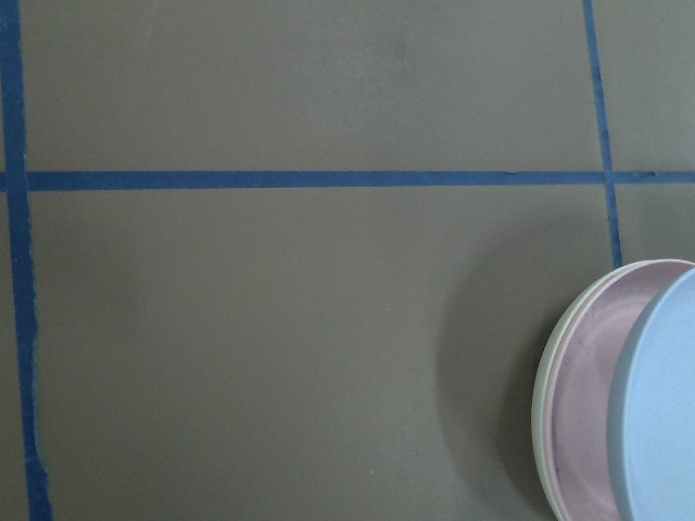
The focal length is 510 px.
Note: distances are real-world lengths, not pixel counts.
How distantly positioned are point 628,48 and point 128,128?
38.7 centimetres

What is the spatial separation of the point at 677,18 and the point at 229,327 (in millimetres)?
457

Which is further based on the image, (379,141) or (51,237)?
(379,141)

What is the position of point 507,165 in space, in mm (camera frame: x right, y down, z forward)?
(113, -69, 358)

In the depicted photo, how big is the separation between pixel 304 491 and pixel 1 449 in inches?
6.12

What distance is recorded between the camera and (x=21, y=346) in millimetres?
245

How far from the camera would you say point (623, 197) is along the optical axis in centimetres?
39.8

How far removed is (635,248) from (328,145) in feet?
0.864

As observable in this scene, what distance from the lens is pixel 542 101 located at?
1.224 feet

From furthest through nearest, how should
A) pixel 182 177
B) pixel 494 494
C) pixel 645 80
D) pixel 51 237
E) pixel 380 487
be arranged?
pixel 645 80, pixel 494 494, pixel 380 487, pixel 182 177, pixel 51 237

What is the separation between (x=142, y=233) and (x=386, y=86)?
0.176m

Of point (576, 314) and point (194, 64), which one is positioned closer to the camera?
point (194, 64)

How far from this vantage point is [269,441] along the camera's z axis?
0.286 meters

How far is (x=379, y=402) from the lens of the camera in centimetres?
31.1

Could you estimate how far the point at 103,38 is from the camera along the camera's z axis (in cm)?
26.6

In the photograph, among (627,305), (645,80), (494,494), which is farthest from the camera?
(645,80)

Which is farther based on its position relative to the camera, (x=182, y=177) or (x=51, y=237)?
(x=182, y=177)

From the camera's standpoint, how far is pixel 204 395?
274 mm

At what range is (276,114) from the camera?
0.977ft

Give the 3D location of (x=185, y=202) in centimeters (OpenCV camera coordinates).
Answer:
(-8.9, -3.3, 27.6)

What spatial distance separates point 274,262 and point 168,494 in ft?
0.444

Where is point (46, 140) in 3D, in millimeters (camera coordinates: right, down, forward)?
(-152, -62, 254)

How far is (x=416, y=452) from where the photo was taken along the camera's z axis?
31.8cm
